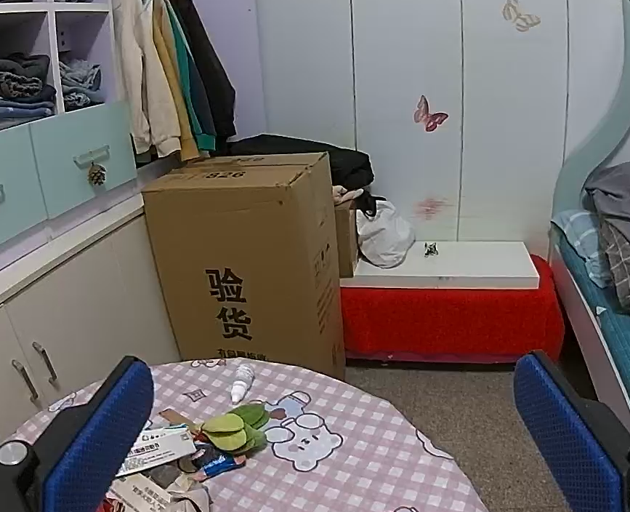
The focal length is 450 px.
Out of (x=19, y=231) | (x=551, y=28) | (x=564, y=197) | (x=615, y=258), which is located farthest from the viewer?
(x=564, y=197)

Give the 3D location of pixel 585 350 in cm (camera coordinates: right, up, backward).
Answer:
(78.5, -28.7, -112.3)

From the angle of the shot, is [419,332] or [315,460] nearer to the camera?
[315,460]

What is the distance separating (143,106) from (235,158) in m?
0.324

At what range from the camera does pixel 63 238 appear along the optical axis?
3.217 ft

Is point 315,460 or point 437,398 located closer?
point 315,460

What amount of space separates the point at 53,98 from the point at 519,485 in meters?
1.609

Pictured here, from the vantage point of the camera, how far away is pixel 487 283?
141.3cm

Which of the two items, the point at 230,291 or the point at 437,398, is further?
the point at 437,398

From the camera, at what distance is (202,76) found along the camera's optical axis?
1.342 meters

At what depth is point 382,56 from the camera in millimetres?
1482

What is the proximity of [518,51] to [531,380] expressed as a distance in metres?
1.594

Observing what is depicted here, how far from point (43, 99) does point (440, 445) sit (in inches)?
57.38

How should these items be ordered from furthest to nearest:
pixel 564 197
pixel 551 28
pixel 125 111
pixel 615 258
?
pixel 564 197, pixel 551 28, pixel 125 111, pixel 615 258

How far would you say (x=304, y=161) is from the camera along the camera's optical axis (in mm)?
1202

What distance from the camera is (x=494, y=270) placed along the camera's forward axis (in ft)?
4.702

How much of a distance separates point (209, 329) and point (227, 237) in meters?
0.310

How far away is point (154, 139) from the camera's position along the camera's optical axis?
4.029 feet

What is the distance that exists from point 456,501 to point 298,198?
0.793 metres

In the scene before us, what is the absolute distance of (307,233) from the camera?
109.1 cm

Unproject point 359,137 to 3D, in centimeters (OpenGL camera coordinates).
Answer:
(16.4, 44.3, -163.0)

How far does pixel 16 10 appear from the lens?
2.463 ft

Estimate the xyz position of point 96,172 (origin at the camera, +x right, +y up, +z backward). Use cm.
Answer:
(-57.7, 21.1, -106.6)
